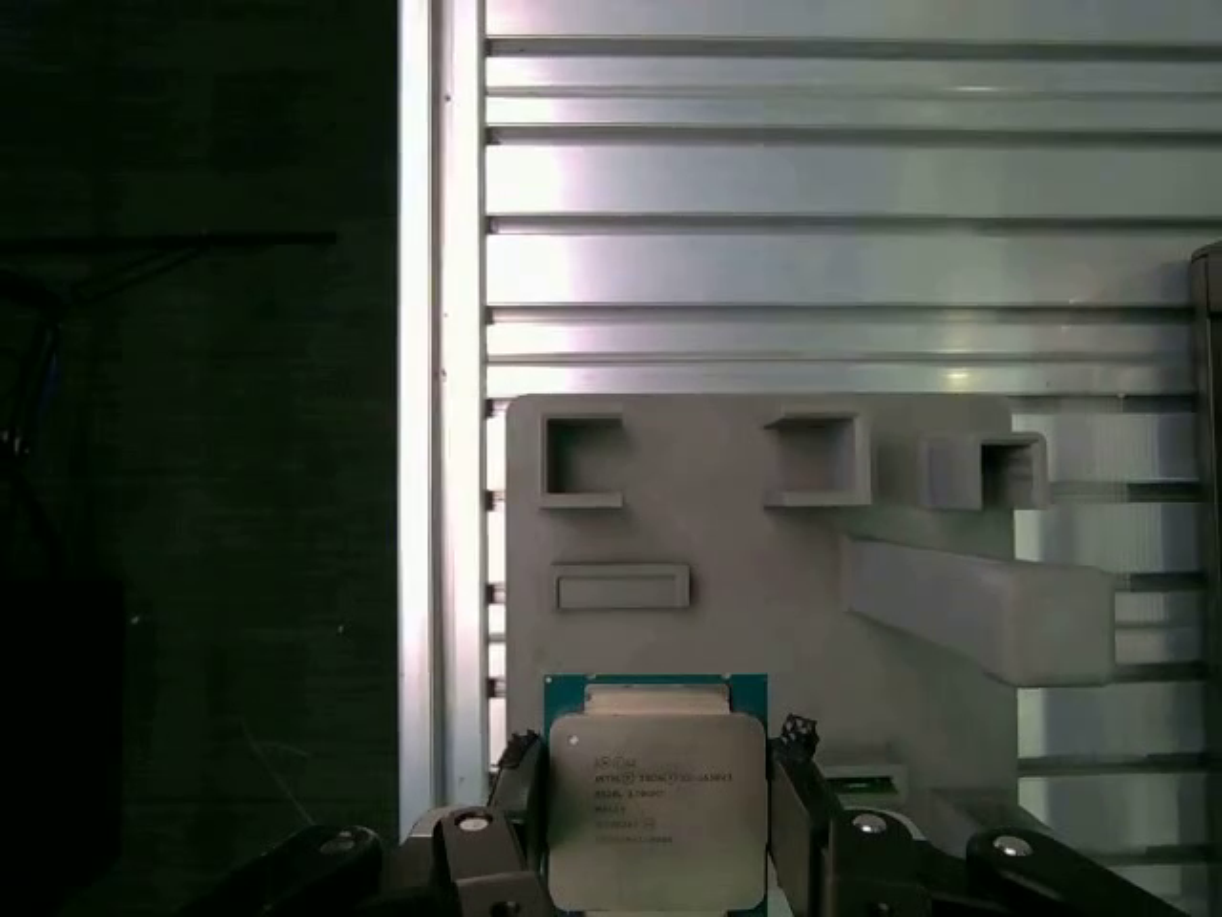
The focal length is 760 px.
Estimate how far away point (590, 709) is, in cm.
15.2
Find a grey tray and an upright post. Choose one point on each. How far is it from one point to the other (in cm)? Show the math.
Grey tray: pixel (766, 575), depth ≈ 32.0 cm
Upright post: pixel (974, 604), depth ≈ 19.8 cm
Offset in the image plane ≈ 3.1 cm
Depth offset = 32.0 - 19.8 = 12.2 cm
Distance = sqrt(offset in the image plane^2 + depth offset^2) = sqrt(3.1^2 + 12.2^2) = 12.6 cm
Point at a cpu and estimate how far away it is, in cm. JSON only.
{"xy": [659, 812], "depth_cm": 14.7}
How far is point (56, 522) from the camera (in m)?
1.142
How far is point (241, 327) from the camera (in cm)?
115.6
